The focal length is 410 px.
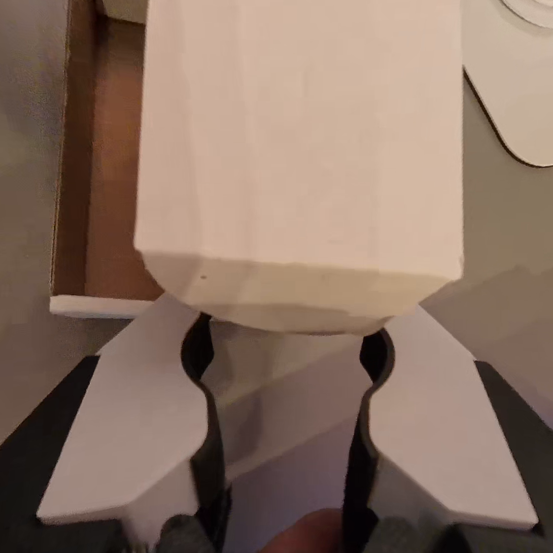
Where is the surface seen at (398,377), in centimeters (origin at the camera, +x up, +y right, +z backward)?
(-2.2, 2.6, -8.5)

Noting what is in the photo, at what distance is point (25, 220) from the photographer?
0.677ft

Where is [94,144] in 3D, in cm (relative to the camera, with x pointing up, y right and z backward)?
(6.2, -8.6, -20.4)

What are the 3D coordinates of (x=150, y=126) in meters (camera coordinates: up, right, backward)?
(0.020, -0.017, -0.059)

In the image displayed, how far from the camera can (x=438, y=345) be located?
0.308ft

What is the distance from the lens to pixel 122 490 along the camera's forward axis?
0.06m

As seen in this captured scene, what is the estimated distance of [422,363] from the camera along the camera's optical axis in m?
0.09

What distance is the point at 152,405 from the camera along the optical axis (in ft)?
0.26

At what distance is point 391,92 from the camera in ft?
0.22

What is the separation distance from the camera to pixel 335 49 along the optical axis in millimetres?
65

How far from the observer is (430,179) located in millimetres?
66

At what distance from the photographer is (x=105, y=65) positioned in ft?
0.69
